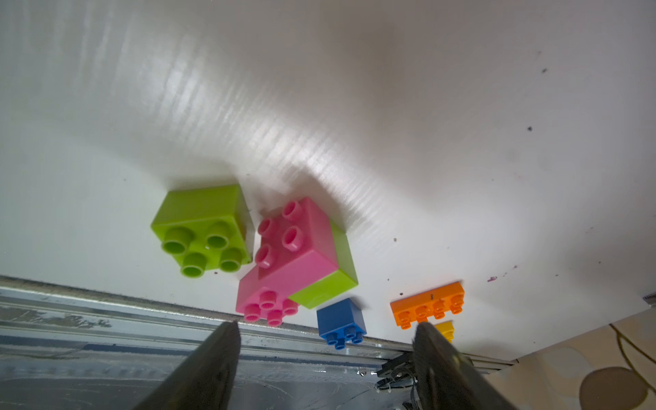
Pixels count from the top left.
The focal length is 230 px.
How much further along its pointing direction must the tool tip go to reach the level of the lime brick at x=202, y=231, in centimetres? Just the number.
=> 1.6
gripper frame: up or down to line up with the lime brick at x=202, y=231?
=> up
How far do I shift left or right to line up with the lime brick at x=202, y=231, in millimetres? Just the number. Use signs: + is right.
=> -50
